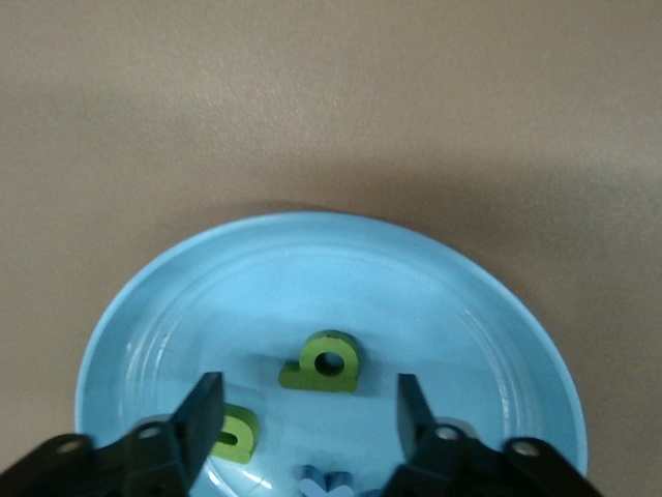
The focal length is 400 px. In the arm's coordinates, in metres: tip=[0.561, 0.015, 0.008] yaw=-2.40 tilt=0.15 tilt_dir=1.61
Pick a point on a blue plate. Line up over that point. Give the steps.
Blue plate: at (231, 302)
Going straight down, the gripper lands at: (313, 390)
Error right in the picture ~ -0.033 m
Error up in the picture ~ 0.040 m
Picture right, in the arm's axes = (cos(yaw), sin(yaw)) = (cos(-2.40), sin(-2.40)) = (-0.737, -0.675)
Picture up, in the arm's axes = (-sin(yaw), cos(yaw)) = (0.675, -0.737)
Move = error right * picture right + error up * picture up = -0.033 * (-0.737, -0.675) + 0.040 * (0.675, -0.737) = (0.051, -0.007) m
Target = tip + move = (0.561, 0.015) + (0.051, -0.007) = (0.612, 0.008) m
Length of the move = sqrt(0.051**2 + (-0.007)**2) = 0.051 m
Lined up before the move (within 0.02 m)? 0.051 >= 0.02, so no
